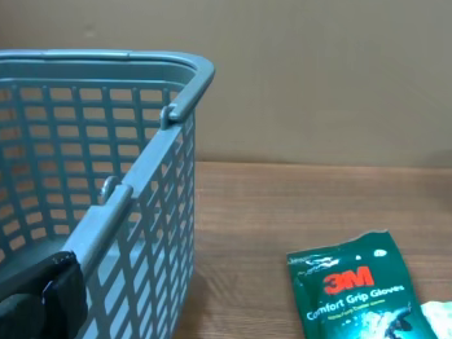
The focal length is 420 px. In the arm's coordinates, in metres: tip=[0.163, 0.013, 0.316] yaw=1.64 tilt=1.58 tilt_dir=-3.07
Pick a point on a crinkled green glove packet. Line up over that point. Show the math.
Crinkled green glove packet: pixel (359, 311)
Going straight down, the gripper lands: below the picture
Error right in the picture ≈ 0.079 m
Error up in the picture ≈ 0.247 m
Picture right, in the arm's axes = (cos(yaw), sin(yaw)) = (cos(1.64), sin(1.64)) = (-0.069, 0.998)
Picture up, in the arm's axes = (-sin(yaw), cos(yaw)) = (-0.998, -0.069)
Move = error right · picture right + error up · picture up = 0.079 · (-0.069, 0.998) + 0.247 · (-0.998, -0.069) = (-0.252, 0.062) m
Goal = tip + move = (0.163, 0.013) + (-0.252, 0.062) = (-0.089, 0.075) m
Distance to move = √((-0.252)² + 0.062²) = 0.260 m
Lined up already (within 0.02 m)? 0.260 ≥ 0.02, so no
